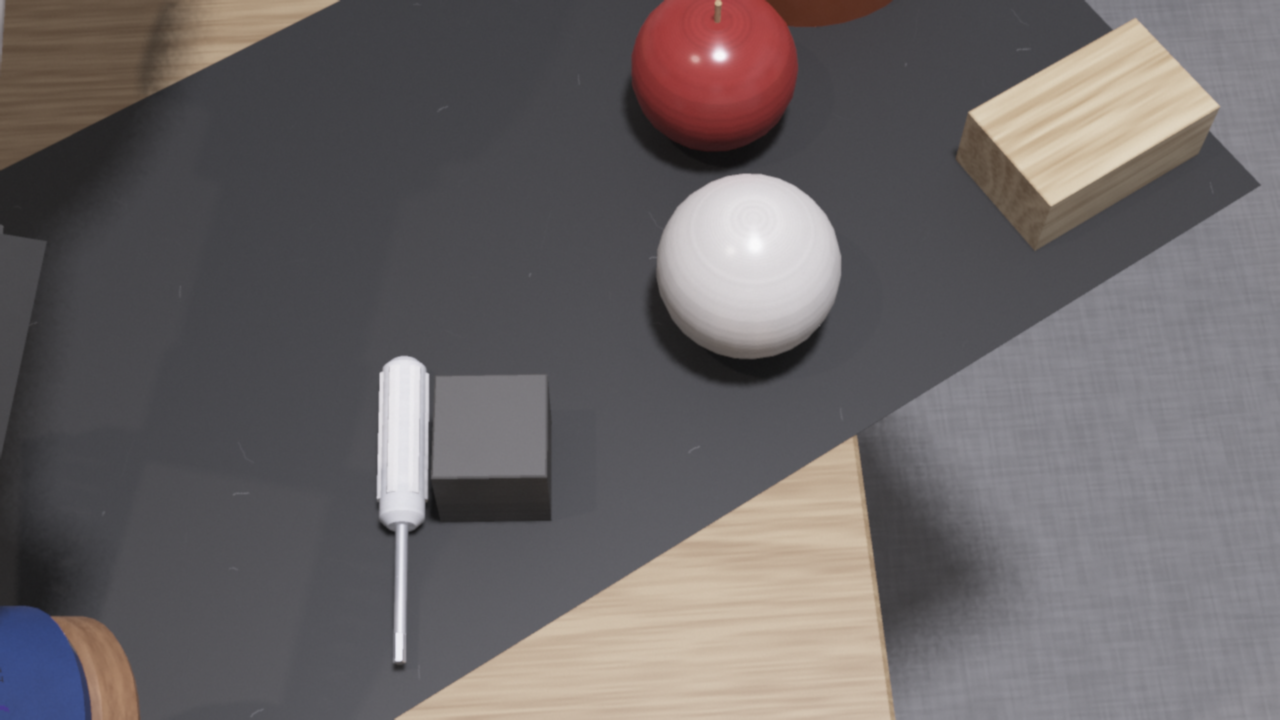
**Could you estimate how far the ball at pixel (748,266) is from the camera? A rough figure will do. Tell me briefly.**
The depth of the ball at pixel (748,266) is 66 cm.

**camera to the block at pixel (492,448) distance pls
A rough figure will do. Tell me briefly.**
The depth of the block at pixel (492,448) is 65 cm.

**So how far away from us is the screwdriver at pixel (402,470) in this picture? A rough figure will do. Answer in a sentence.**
The screwdriver at pixel (402,470) is at a depth of 67 cm.

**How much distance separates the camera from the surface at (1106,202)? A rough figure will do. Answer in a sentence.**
Measured from the camera, the surface at (1106,202) is 74 cm away.

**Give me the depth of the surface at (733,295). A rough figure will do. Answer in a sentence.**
The surface at (733,295) lies at roughly 66 cm from the camera.

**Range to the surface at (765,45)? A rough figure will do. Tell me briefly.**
The depth of the surface at (765,45) is 71 cm.

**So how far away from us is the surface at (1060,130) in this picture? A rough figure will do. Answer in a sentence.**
The range from the camera to the surface at (1060,130) is 72 cm.

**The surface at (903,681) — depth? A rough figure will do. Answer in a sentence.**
The image puts the surface at (903,681) at a depth of 130 cm.

